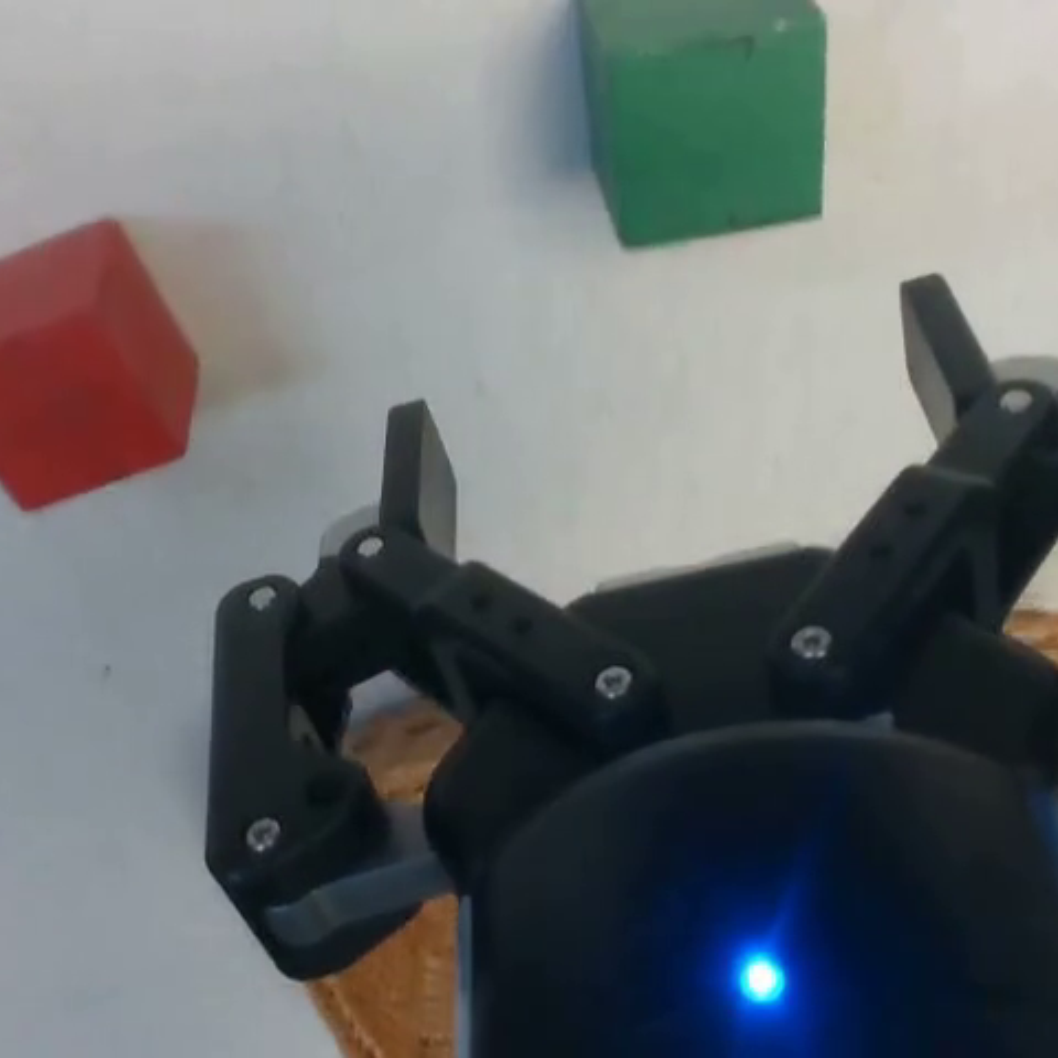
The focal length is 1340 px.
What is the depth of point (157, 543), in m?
0.43
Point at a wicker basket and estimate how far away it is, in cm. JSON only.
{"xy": [391, 1003], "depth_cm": 52.9}
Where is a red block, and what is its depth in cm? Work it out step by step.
Location: (62, 364)
Edges: (15, 255), (106, 482)
Apparent span = sqrt((106 - 15)**2 + (482 - 255)**2) = 245 px
Physical span ~ 6.6 cm
Depth = focal length * physical span / apparent span = 1340 * 6.6 / 245 = 36.1 cm
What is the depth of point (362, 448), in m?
0.42
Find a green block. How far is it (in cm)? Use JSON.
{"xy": [704, 89], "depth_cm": 30.5}
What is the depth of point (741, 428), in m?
0.43
